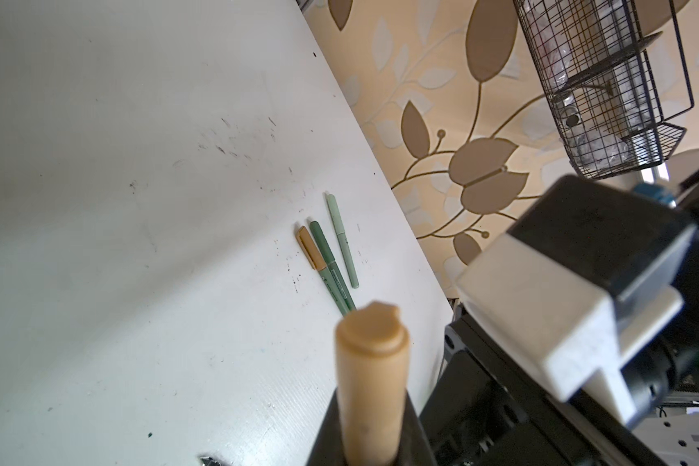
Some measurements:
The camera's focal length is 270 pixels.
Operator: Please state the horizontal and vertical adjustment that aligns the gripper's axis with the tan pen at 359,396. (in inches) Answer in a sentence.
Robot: Move 0.1 inches to the left and 1.5 inches up.
